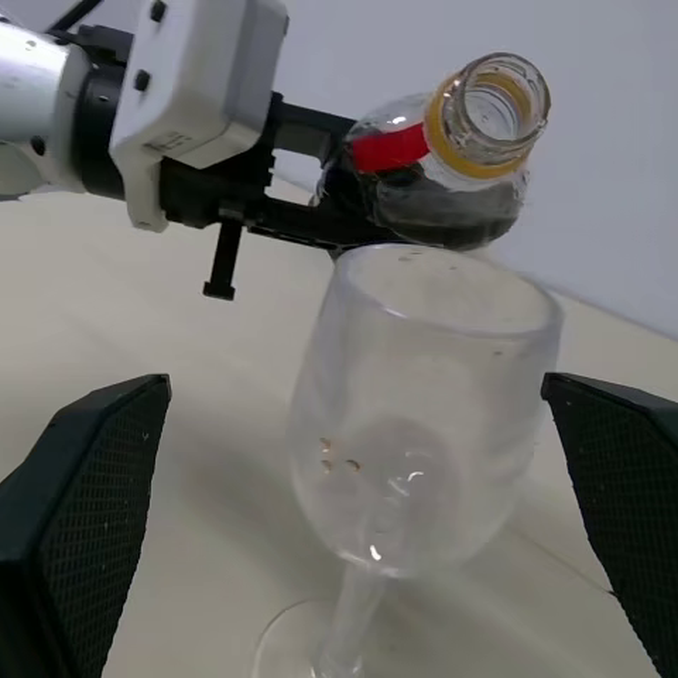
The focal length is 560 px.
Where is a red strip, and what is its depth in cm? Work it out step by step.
Pixel: (375, 154)
Opposite edges: (386, 132), (394, 168)
Span in the image = √((394 − 386)² + (168 − 132)²) = 37 px
Actual span ≈ 1.1 cm
Depth = focal length × actual span ÷ span in the image = 560 × 1.1 ÷ 37 = 16.6 cm
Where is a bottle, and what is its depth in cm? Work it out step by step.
Pixel: (431, 165)
Opposite edges: (402, 235), (479, 59)
Span in the image = √((479 − 402)² + (235 − 59)²) = 192 px
Actual span ≈ 5.7 cm
Depth = focal length × actual span ÷ span in the image = 560 × 5.7 ÷ 192 = 16.6 cm
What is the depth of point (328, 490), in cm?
15.9
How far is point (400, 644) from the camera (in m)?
0.25
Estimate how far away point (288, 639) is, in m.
0.24
